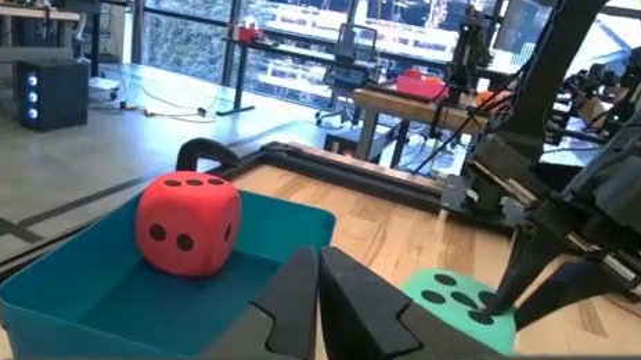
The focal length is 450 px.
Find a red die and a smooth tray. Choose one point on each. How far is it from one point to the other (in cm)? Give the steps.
Red die: at (190, 222), depth ≈ 39.7 cm
Smooth tray: at (85, 295), depth ≈ 35.4 cm
Gap across the image ≈ 9.3 cm
Depth gap = 39.7 - 35.4 = 4.3 cm
Total distance = sqrt(gap across the image^2 + depth gap^2) = sqrt(9.3^2 + 4.3^2) = 10.2 cm
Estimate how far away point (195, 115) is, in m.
4.435
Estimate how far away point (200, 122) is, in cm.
423.5
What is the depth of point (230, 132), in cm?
402.7
